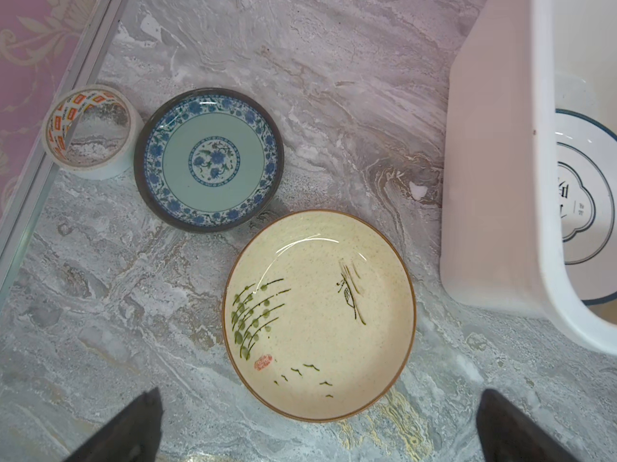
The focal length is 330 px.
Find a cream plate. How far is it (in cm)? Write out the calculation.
Position in the image: (319, 313)
Edges: (222, 316), (416, 316)
Size in the image = 416 − 222 = 194 px
True size ≈ 17.9 cm
Depth = focal length × true size / size in the image = 330 × 17.9 / 194 = 30.4 cm
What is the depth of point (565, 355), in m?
0.337
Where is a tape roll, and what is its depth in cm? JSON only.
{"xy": [91, 132], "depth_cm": 35.2}
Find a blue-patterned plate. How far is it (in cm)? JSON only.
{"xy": [209, 159], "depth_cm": 35.2}
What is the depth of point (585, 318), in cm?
16.4
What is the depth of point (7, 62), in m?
0.342
